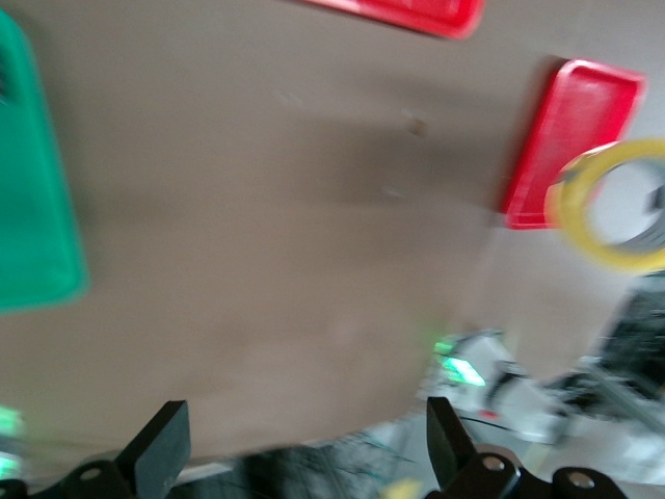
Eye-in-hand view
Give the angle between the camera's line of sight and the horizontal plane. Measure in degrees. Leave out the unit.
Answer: 52
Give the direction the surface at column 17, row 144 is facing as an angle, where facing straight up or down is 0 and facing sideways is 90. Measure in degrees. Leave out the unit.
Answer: 1
